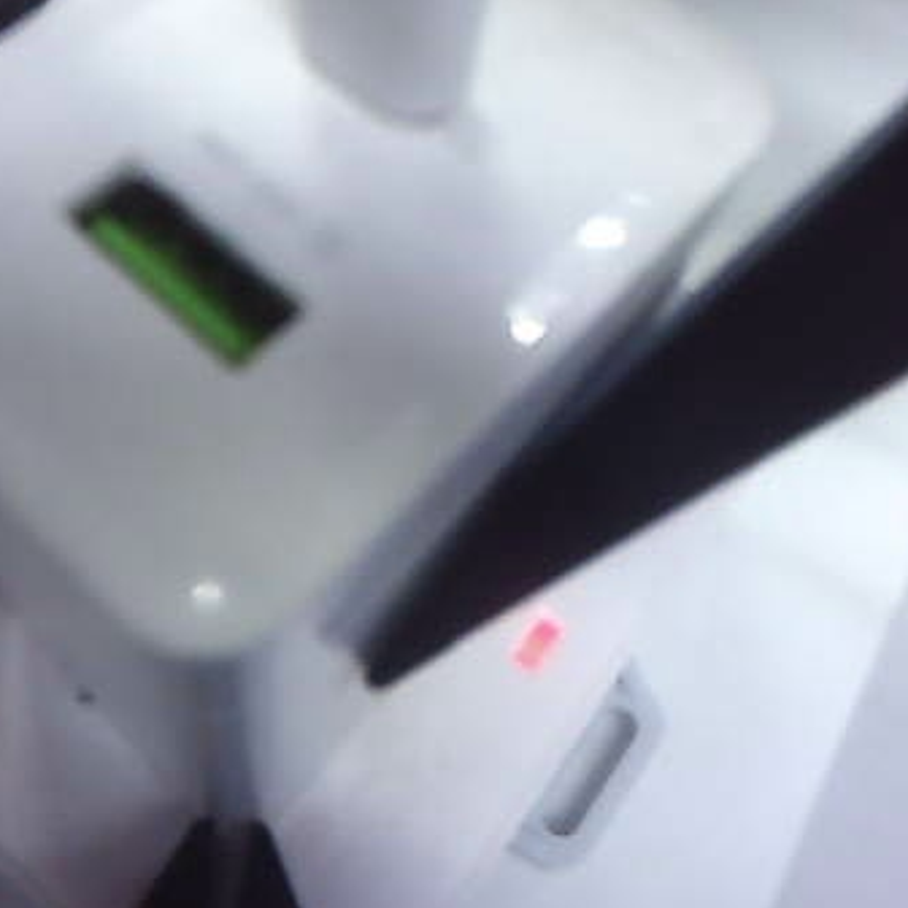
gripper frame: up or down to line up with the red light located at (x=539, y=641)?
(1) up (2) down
2
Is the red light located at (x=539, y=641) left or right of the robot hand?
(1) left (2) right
2
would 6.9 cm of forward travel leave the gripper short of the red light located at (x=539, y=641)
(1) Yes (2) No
2
